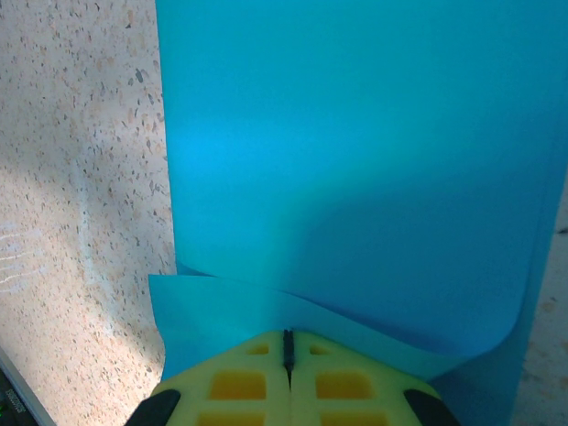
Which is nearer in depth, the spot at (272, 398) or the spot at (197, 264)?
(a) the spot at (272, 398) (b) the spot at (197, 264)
a

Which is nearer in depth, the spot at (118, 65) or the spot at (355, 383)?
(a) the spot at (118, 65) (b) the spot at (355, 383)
b

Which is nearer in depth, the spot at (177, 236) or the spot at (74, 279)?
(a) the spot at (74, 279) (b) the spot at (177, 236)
b

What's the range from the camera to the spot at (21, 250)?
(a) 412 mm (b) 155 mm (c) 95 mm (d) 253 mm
d

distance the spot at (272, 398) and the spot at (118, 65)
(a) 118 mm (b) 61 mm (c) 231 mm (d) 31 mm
a

